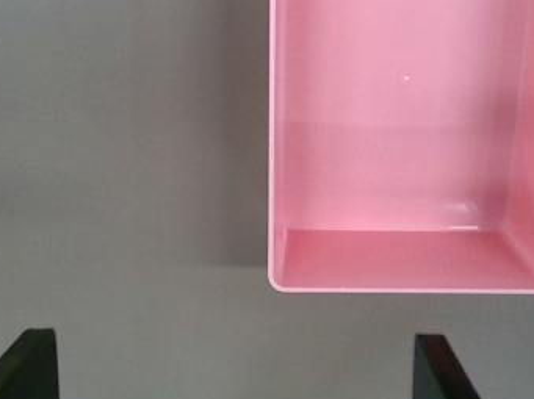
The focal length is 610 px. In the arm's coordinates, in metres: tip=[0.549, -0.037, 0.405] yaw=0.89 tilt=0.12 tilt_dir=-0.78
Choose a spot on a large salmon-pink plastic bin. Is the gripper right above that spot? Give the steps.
Large salmon-pink plastic bin: pixel (436, 3)
Going straight down, the gripper lands at: (267, 110)
Error right in the image ≈ 0.149 m
Error up in the image ≈ 0.075 m
Image right, in the arm's axes = (cos(yaw), sin(yaw)) = (cos(0.89), sin(0.89)) = (0.629, 0.777)
Image up, in the arm's axes = (-sin(yaw), cos(yaw)) = (-0.777, 0.629)
Move = error right × image right + error up × image up = 0.149 × (0.629, 0.777) + 0.075 × (-0.777, 0.629) = (0.035, 0.163) m
Target = tip + move = (0.549, -0.037) + (0.035, 0.163) = (0.584, 0.126) m
Length of the move = √(0.035² + 0.163²) = 0.167 m
Lined up (within 0.02 m)? 0.167 ≥ 0.02, so no
